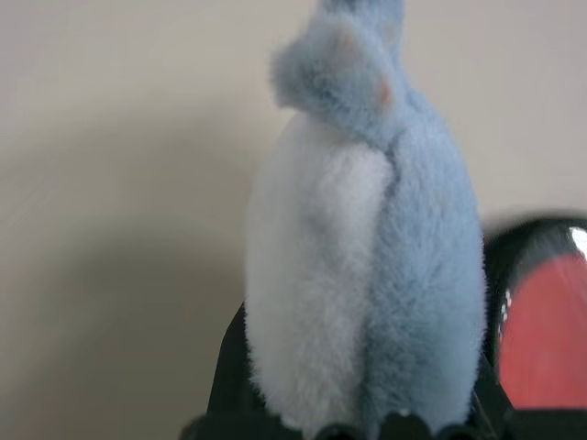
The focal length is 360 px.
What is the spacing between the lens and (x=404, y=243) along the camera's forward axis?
6.2 cm

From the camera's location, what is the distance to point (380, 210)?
6.4 centimetres

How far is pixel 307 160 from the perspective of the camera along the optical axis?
7.3 centimetres

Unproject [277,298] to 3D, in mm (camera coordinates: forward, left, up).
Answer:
(75, 3, -16)

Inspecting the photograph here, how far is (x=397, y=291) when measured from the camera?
0.063 metres

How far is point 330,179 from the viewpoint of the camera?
6.8cm

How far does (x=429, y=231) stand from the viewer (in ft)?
0.201

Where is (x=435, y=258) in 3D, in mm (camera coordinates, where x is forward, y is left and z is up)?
(62, -24, -6)

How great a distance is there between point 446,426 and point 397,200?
0.127ft

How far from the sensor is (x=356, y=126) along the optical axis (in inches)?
2.59

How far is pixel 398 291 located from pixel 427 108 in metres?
0.035

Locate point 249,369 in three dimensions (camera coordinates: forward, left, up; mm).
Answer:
(75, 9, -31)

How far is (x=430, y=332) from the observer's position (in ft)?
0.206

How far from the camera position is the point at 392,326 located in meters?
0.063

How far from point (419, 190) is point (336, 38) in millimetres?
31

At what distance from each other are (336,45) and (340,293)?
4.5cm

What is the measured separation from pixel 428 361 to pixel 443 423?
13mm
